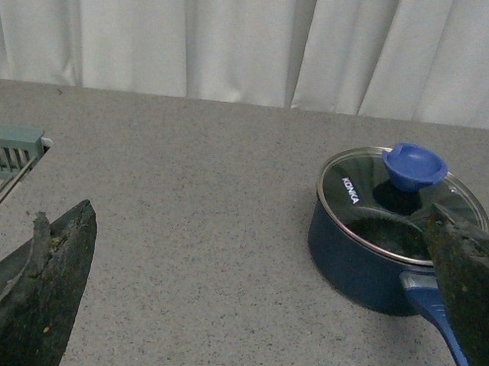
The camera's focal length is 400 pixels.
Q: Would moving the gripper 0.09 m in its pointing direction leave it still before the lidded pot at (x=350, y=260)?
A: yes
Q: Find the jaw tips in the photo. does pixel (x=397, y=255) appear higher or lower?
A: lower
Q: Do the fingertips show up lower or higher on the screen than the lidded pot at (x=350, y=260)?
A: higher
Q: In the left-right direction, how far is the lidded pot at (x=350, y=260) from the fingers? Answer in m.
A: 0.112 m to the right
